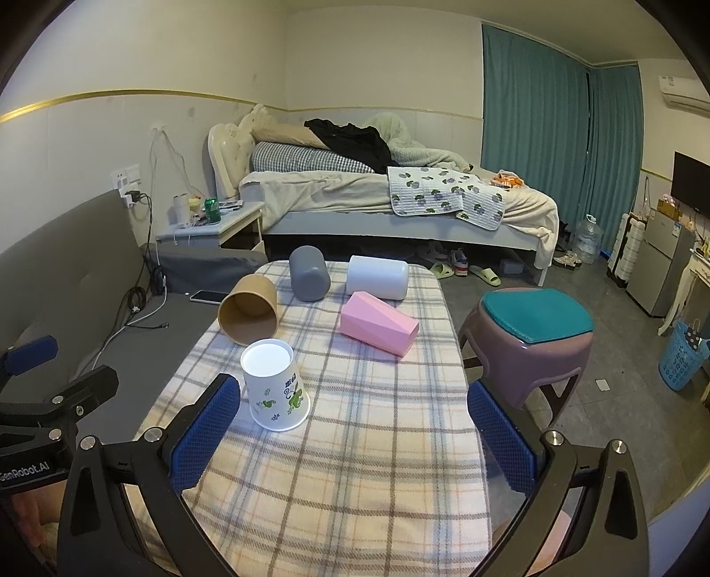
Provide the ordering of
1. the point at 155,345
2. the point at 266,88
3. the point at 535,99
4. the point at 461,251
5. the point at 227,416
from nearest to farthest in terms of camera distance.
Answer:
the point at 227,416 < the point at 155,345 < the point at 461,251 < the point at 266,88 < the point at 535,99

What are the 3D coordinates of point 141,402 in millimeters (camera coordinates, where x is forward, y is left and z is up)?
(472, 508, -250)

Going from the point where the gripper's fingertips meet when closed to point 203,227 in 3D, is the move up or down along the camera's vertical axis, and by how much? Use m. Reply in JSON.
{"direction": "up", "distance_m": 0.342}

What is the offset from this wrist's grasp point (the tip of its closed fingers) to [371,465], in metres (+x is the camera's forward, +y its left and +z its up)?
(0.104, -0.016, -0.129)

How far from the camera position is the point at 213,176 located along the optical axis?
1436 mm

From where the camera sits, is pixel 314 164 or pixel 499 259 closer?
pixel 314 164

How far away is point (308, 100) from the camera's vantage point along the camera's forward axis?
7.636 feet

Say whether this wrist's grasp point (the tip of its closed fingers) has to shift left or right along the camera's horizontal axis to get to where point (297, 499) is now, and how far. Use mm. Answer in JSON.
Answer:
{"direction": "left", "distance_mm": 53}

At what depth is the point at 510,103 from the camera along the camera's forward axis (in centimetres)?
210.2

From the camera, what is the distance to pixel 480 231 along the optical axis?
4.687 ft

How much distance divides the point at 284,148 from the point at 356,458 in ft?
5.923

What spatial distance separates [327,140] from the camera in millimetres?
1533

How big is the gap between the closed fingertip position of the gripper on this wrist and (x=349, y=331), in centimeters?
25.2

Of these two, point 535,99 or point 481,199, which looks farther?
point 535,99

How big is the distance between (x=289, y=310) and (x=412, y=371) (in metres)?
0.232

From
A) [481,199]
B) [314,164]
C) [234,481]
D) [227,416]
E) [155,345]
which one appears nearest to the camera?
[227,416]

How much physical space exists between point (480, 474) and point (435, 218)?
1.401 metres

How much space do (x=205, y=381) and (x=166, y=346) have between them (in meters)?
0.475

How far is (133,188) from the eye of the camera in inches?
31.68

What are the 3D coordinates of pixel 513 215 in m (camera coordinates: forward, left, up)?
(1.336, -0.919, 0.480)

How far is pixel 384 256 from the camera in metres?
1.815

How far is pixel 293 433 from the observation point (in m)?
0.264

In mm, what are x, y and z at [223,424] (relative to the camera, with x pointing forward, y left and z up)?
(86, 49, -48)

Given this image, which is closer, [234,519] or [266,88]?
[234,519]

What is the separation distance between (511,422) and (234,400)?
0.103m

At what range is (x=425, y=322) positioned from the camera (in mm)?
433

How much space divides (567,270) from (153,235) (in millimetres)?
2894
